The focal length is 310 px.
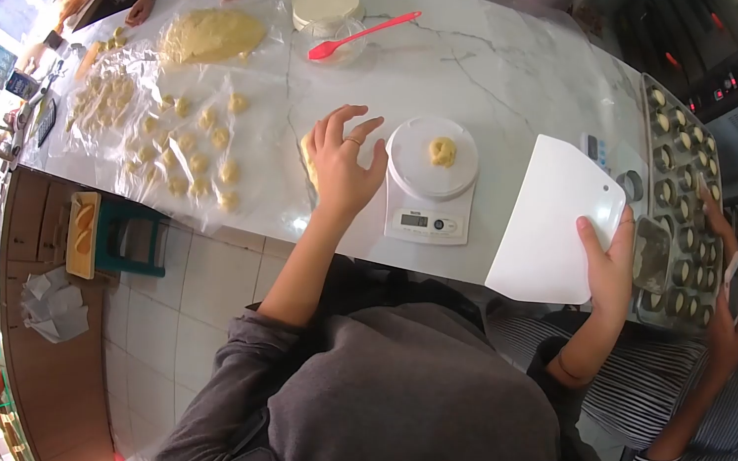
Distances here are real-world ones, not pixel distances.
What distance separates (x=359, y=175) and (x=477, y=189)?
213mm

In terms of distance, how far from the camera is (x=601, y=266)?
0.234 meters

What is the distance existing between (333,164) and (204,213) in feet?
0.819

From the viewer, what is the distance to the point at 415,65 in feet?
1.536

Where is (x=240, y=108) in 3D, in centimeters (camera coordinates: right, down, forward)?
(-21.9, -20.7, 45.4)

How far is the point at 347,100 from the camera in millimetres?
466

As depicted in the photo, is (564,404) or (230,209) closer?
(564,404)

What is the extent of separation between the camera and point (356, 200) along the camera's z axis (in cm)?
33.5

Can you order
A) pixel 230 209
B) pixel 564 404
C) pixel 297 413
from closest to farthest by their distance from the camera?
1. pixel 297 413
2. pixel 564 404
3. pixel 230 209

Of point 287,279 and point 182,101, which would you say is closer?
point 287,279

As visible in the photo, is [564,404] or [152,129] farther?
[152,129]

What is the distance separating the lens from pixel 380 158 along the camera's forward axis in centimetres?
34.9

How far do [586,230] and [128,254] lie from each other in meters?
1.778

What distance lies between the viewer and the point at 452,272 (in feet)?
1.381

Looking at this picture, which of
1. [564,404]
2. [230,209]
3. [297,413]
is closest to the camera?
[297,413]

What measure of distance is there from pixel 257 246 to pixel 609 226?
124.5 cm

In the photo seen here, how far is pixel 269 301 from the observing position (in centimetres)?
32.9

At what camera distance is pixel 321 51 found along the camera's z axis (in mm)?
446

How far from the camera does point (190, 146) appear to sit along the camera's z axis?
44.4 cm

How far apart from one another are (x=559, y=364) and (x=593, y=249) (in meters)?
0.144

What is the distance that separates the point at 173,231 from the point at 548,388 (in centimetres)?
152.4

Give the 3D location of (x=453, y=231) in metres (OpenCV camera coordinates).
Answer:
(0.121, 0.001, 0.422)

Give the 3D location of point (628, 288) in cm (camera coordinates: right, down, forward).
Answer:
(25.7, 5.6, 21.6)
